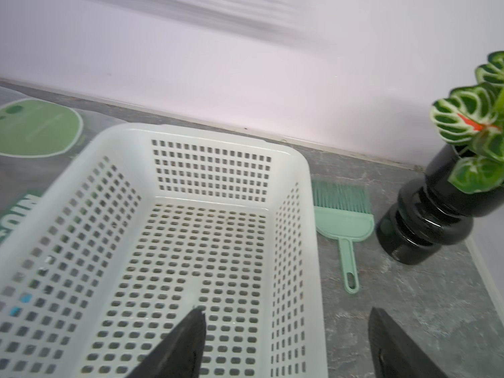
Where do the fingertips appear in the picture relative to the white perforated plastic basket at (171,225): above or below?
Below.

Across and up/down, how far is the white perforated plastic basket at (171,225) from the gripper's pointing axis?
Left 17.0 cm and down 9.6 cm.

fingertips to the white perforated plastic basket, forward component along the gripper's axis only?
21.3 cm.

